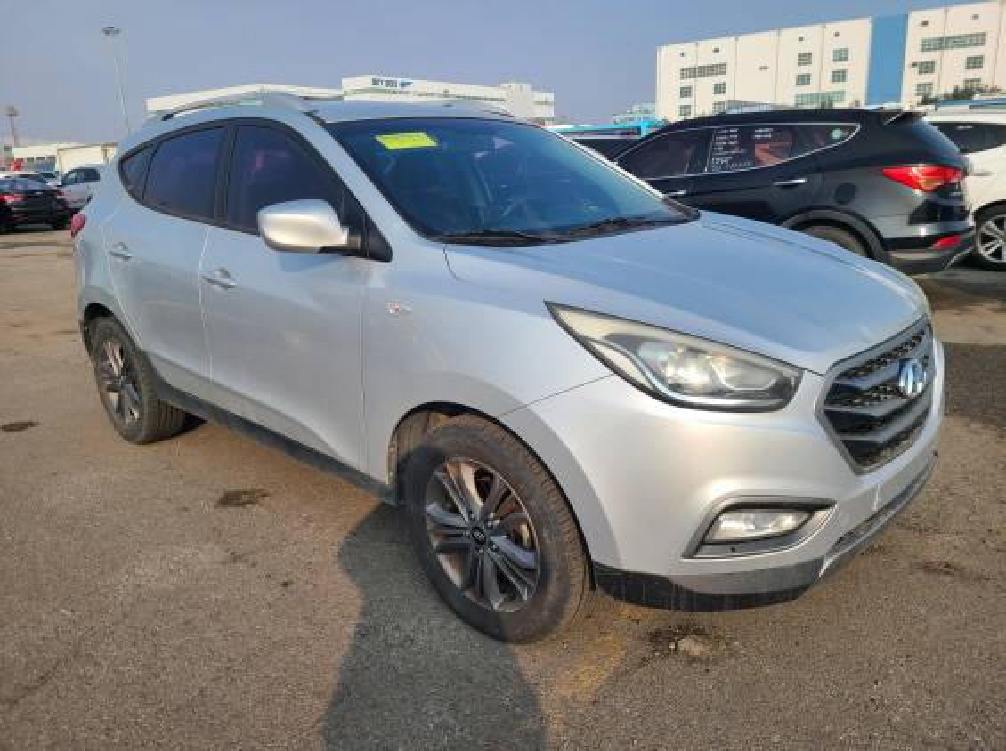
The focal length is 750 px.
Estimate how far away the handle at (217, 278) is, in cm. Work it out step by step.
Edges: (202, 273), (236, 286)
Real span ≈ 13.7 cm
Apparent span = sqrt((236 - 202)^2 + (286 - 273)^2) = 36 px
Distance = focal length * real span / apparent span = 750 * 13.7 / 36 = 285.4 cm
